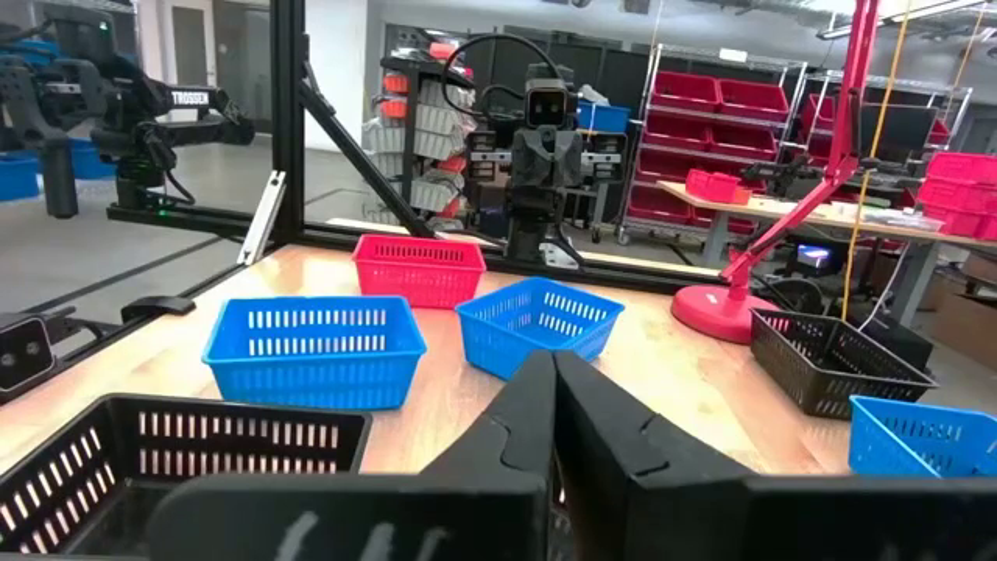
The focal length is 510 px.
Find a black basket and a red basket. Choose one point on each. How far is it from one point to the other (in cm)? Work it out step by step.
Black basket: pixel (818, 376), depth ≈ 44.4 cm
Red basket: pixel (421, 270), depth ≈ 56.5 cm
Difference in the image plane ≈ 38.2 cm
Depth difference = 56.5 - 44.4 = 12.1 cm
Total distance = √(difference in the image plane² + depth difference²) = √(38.2² + 12.1²) = 40.1 cm
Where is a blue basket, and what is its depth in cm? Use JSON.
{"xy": [302, 360], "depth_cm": 34.6}
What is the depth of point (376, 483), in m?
0.035
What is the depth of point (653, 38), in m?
4.023
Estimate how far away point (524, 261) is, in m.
0.752
